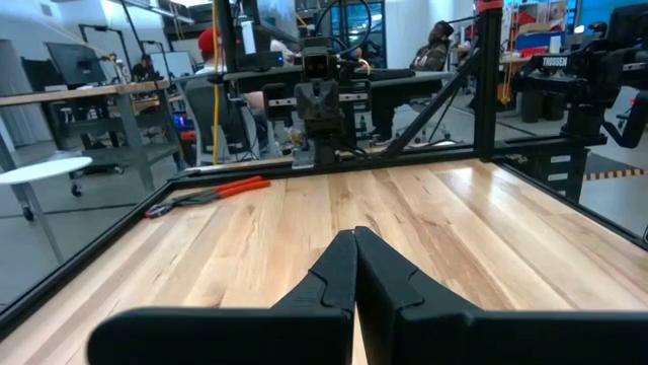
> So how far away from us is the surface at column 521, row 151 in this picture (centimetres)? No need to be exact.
Approx. 78 centimeters
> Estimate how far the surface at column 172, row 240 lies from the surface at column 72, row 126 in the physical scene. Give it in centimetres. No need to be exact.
Approx. 338 centimeters
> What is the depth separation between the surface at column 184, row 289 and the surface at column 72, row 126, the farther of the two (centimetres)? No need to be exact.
Approx. 265 centimeters
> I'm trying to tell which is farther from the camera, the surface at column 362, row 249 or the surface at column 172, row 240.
The surface at column 172, row 240
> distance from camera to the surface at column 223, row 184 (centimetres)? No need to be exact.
Approx. 80 centimeters
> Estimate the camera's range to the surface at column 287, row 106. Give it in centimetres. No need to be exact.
Approx. 59 centimeters
